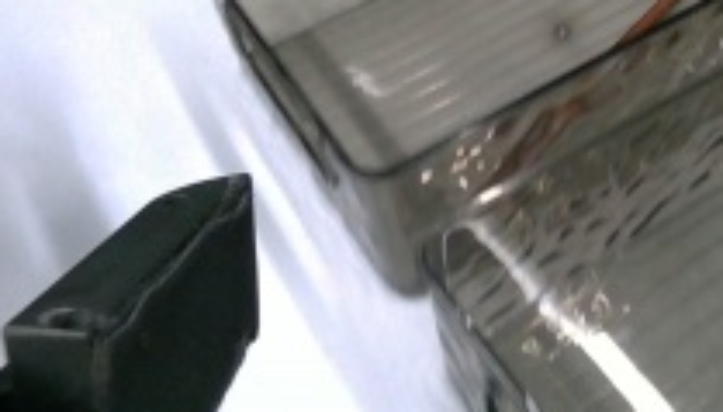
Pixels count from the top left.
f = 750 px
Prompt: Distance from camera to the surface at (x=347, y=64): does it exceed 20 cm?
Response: Yes

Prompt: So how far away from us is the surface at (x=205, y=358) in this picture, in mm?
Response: The surface at (x=205, y=358) sits about 82 mm away.

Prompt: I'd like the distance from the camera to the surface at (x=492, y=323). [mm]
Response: Approximately 255 mm.

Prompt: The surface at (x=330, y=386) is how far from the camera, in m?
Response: About 0.259 m from the camera.

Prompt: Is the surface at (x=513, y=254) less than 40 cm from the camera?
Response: Yes

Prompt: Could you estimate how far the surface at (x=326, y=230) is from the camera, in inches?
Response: The camera is 11.6 in from the surface at (x=326, y=230).

